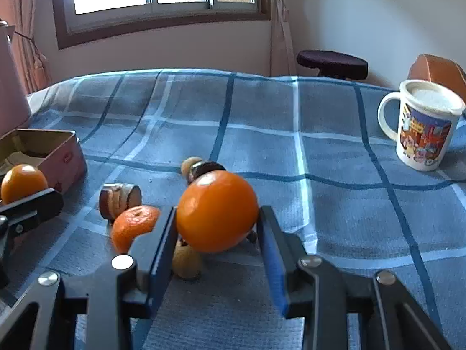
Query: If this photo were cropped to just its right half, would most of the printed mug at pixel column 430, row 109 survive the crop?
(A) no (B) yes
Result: B
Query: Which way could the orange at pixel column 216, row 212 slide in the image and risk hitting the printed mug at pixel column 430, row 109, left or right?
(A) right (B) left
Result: A
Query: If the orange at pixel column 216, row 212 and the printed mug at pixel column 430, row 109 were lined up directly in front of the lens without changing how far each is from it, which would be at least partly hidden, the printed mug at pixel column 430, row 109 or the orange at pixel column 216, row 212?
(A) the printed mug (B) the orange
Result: A
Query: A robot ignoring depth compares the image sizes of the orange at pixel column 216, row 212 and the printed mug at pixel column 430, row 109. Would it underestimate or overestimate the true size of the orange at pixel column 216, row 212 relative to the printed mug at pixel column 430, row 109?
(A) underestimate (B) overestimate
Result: B
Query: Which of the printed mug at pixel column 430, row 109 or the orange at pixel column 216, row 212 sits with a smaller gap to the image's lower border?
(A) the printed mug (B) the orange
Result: B
